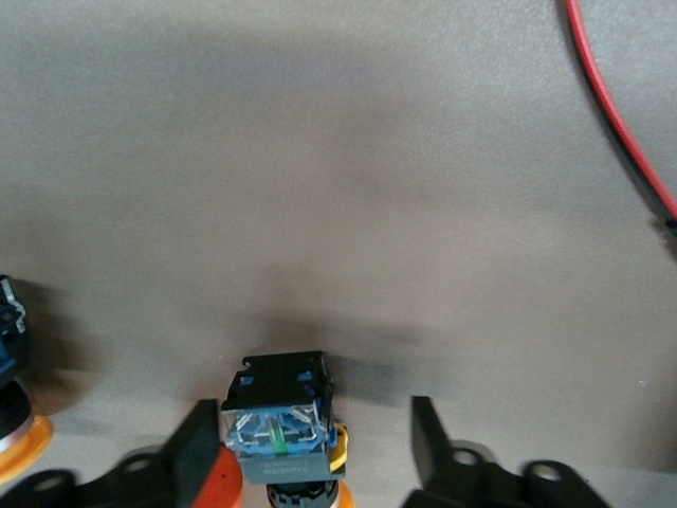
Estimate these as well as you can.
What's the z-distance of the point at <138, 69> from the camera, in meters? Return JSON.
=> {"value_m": 0.118}
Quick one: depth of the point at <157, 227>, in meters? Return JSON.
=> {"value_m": 0.140}
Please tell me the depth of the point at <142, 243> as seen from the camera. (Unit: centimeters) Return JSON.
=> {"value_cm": 14.3}
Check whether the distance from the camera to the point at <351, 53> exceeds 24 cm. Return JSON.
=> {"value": false}
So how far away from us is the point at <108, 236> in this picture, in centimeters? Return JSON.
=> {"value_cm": 14.2}
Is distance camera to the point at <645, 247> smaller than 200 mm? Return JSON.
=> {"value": true}
